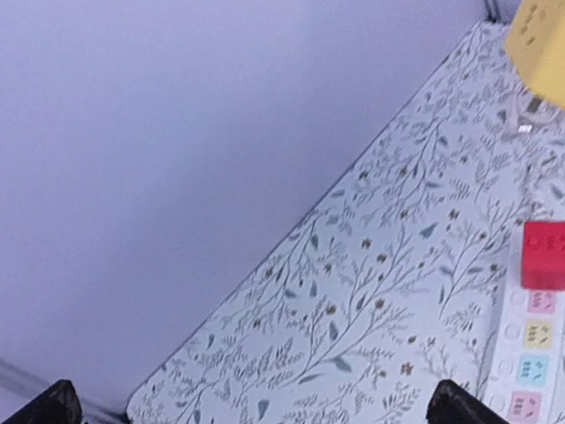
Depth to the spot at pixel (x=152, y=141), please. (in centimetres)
Relative to the camera, the spot at pixel (x=152, y=141) sits at a depth of 52.0 cm.

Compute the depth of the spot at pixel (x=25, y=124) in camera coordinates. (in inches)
The estimated depth of the spot at pixel (x=25, y=124) from the camera is 16.3 in.

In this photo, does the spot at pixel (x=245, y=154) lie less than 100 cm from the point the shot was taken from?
yes

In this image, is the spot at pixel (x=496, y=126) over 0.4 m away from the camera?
yes

